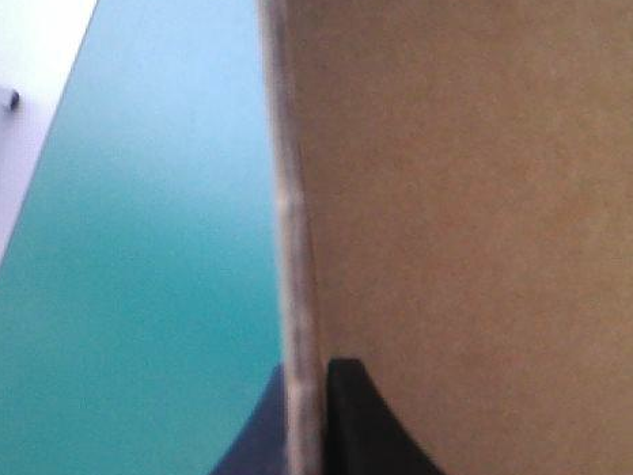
Tell me how far into the scene the point at (x=181, y=405) sits, measured from the camera.
(1) 0.449 meters
(2) 0.726 meters
1
Tell me how far into the scene the point at (x=193, y=106) sits, measured from the camera.
(1) 0.475 meters
(2) 0.226 meters
1
Tell me how far into the scene the point at (x=349, y=399) sits, measured from the camera.
(1) 0.048 meters
(2) 0.099 meters
2
